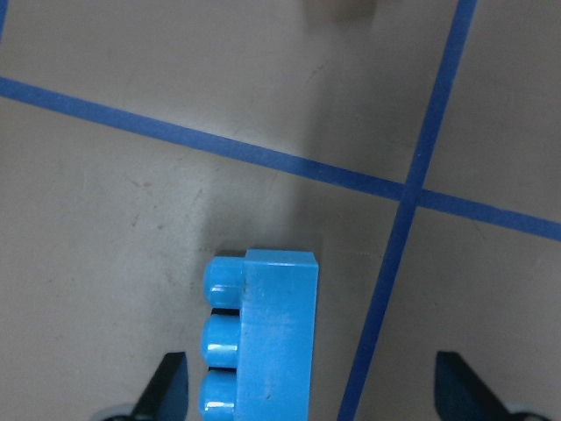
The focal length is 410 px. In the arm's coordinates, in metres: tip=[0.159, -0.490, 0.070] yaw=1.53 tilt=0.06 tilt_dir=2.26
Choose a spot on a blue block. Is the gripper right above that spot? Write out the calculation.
Blue block: pixel (266, 342)
Spot straight below the gripper: (304, 321)
Offset right in the picture ≈ -0.020 m
Offset up in the picture ≈ -0.010 m
Picture right, in the arm's axes = (cos(yaw), sin(yaw)) = (cos(1.53), sin(1.53)) = (0.041, 0.999)
Picture up, in the arm's axes = (-sin(yaw), cos(yaw)) = (-0.999, 0.041)
Move = offset right × picture right + offset up × picture up = -0.020 × (0.041, 0.999) + (-0.010) × (-0.999, 0.041) = (0.009, -0.020) m
Target = tip + move = (0.159, -0.490) + (0.009, -0.020) = (0.168, -0.510) m
Length of the move = √(0.009² + (-0.020)²) = 0.022 m
Lined up (within 0.02 m)? 0.022 ≥ 0.02, so no
